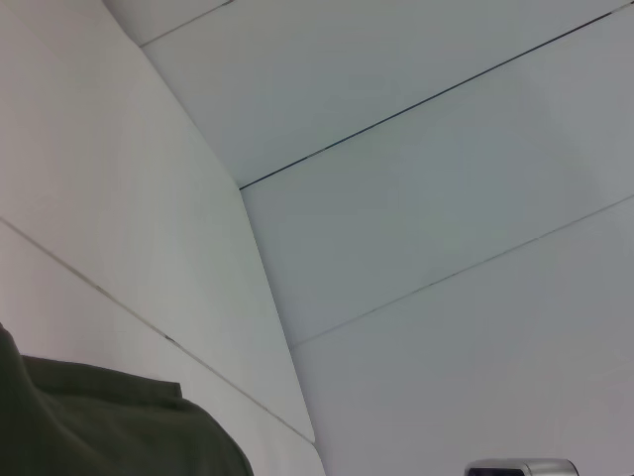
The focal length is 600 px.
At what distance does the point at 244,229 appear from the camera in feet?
3.679

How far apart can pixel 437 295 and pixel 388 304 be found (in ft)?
0.277

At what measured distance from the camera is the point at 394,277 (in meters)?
1.069

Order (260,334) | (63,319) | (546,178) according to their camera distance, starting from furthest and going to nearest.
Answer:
(546,178) > (260,334) > (63,319)

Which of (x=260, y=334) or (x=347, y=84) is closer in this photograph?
(x=260, y=334)

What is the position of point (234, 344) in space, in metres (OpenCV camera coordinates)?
(-0.096, 0.130, 0.760)

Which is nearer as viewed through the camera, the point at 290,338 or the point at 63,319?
the point at 63,319

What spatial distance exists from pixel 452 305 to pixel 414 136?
0.365m

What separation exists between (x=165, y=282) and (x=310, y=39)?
0.580 m

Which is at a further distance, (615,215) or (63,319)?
(615,215)

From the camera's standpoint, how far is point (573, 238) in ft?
3.298

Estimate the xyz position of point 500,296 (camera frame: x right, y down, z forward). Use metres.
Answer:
(0.312, 0.089, 0.996)

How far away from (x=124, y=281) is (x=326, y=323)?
1.905 feet

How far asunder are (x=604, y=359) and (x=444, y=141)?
48.7cm

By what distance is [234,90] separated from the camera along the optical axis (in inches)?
42.02

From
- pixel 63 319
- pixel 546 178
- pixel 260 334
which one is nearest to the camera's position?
pixel 63 319

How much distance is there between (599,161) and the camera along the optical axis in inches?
41.56

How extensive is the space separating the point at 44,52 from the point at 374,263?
0.670 meters

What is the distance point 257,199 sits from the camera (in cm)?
124.1

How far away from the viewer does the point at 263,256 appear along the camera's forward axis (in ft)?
3.845

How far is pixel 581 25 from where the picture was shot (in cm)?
116.3

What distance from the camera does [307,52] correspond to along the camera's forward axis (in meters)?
1.049

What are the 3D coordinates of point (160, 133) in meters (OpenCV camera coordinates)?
(-0.211, -0.153, 0.855)
